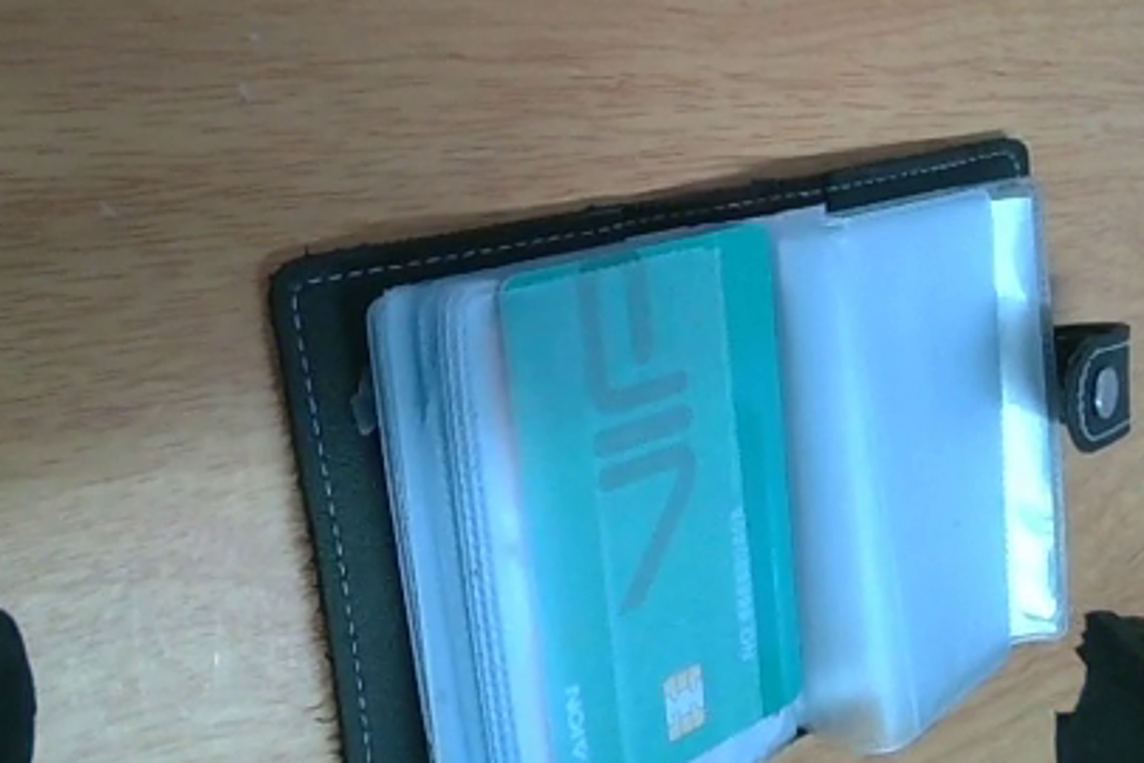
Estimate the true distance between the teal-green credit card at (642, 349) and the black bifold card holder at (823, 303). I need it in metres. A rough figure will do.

It's about 0.04 metres.

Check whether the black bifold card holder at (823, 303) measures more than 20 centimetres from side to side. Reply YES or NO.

NO

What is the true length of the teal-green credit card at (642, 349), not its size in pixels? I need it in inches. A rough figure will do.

Around 3 inches, longest side.

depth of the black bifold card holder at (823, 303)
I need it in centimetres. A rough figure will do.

That's 19 centimetres.

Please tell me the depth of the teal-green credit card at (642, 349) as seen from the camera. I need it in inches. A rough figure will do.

Looks like 7 inches.

